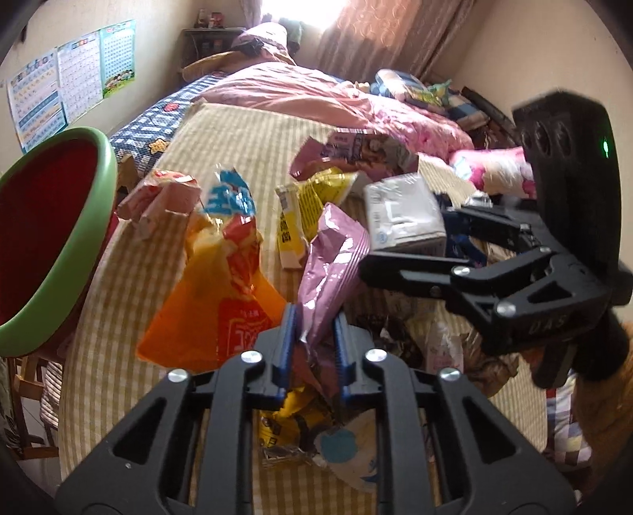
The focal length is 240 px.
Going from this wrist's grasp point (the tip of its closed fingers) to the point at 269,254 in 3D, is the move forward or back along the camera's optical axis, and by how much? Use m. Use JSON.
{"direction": "forward", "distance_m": 0.057}

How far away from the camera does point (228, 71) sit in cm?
120.0

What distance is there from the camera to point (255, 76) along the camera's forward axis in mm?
855

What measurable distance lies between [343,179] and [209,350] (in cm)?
16.7

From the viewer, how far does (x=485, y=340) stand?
2.95 inches

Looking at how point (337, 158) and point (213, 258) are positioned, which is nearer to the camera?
point (213, 258)

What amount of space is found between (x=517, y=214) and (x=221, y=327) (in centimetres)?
22.5

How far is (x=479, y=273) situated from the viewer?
9.1 cm

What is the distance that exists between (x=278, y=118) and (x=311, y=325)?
0.314 metres

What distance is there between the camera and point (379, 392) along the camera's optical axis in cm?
6.5

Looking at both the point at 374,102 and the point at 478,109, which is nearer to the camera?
the point at 374,102

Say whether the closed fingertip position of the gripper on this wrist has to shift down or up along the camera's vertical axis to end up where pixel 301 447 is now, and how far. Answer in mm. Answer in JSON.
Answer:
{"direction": "down", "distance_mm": 81}

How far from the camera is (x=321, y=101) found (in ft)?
2.679

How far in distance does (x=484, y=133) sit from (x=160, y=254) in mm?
1990

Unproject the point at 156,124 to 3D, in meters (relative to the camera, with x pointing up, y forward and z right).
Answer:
(0.497, 0.735, -0.642)

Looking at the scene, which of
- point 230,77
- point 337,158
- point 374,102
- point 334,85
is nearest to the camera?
point 337,158

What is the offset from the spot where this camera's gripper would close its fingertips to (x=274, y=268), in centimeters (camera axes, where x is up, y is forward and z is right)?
(2.0, 5.1, -3.0)

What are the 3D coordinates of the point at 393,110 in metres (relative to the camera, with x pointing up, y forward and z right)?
(0.763, 1.149, 0.435)

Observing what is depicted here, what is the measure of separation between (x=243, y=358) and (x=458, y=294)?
0.092 metres

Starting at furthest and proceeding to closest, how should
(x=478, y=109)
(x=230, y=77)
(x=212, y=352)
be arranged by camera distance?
(x=478, y=109) → (x=230, y=77) → (x=212, y=352)

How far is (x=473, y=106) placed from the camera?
1.424m

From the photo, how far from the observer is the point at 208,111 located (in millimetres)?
289

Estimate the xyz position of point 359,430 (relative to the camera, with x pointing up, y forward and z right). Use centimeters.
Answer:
(-12.3, 12.9, 3.0)

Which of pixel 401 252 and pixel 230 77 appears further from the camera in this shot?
pixel 230 77

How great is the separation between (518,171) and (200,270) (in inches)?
52.06

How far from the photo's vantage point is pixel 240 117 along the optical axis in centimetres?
29.6

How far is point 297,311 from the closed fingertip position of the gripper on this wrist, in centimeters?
1.9
